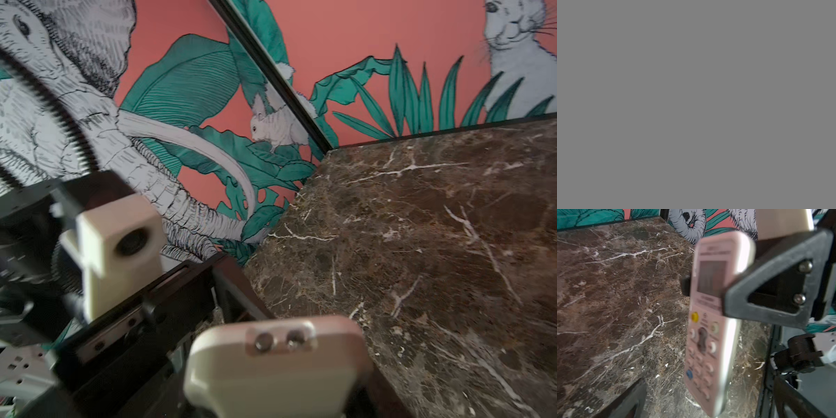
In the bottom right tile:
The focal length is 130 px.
Along the camera's viewing axis, the slim white plastic remote control near (708, 343) is 9 centimeters out.
In the comparison between the spot at pixel (825, 344) and the spot at pixel (716, 322), the closer to the camera is the spot at pixel (716, 322).
The spot at pixel (642, 298) has a depth from the camera of 38 centimeters.
From the camera's viewpoint, the closer of the spot at pixel (630, 351) and the spot at pixel (633, 251) is the spot at pixel (630, 351).
The camera sees the spot at pixel (688, 393) at a depth of 30 centimeters.
The camera's distance to the spot at pixel (557, 293) comes out to 31 centimeters.
